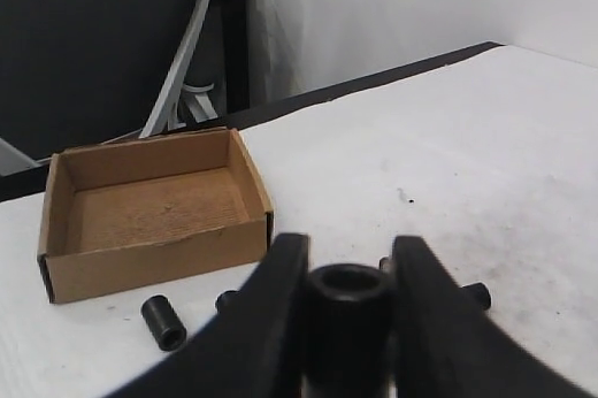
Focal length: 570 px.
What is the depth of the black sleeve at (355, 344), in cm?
10.7
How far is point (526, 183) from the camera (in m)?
0.540
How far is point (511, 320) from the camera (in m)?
0.377
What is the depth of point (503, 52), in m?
0.917
